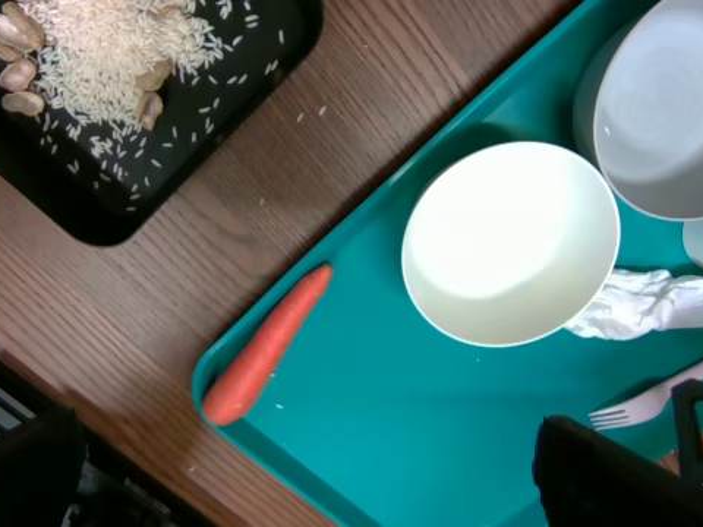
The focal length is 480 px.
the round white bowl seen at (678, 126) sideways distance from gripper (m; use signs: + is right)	0.22
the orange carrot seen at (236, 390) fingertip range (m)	0.23
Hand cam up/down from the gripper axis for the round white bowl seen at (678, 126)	up
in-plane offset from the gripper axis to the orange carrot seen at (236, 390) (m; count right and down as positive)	-0.05, 0.14
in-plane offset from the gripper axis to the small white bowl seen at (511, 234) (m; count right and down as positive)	0.13, 0.04
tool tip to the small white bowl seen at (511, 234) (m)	0.25
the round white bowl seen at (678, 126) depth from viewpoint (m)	0.28
